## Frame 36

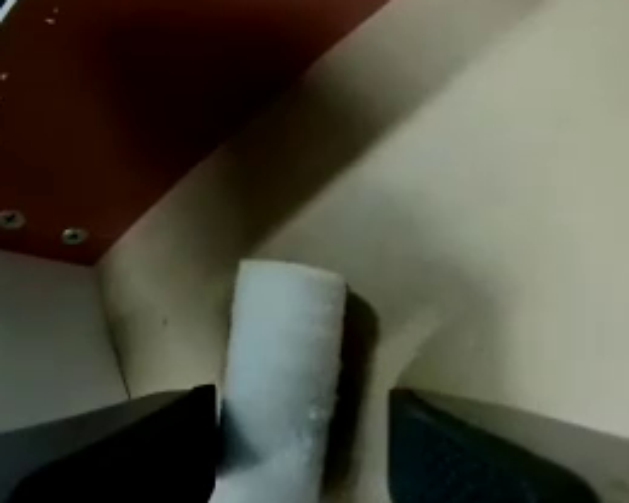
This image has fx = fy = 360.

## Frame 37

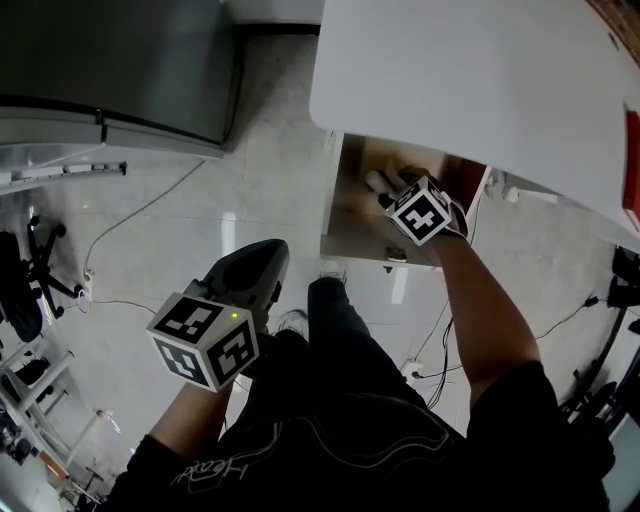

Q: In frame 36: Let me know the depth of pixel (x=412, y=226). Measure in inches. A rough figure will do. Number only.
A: 5
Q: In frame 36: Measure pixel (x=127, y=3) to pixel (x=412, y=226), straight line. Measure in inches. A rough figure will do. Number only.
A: 5
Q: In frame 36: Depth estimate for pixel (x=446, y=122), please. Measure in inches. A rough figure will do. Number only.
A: 5
